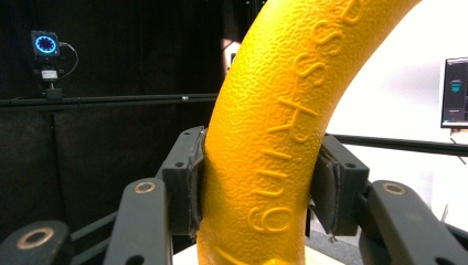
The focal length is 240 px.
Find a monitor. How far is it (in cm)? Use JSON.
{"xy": [455, 92], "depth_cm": 120.8}
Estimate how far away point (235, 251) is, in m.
0.077
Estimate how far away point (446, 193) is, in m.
1.478
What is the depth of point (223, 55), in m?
1.372
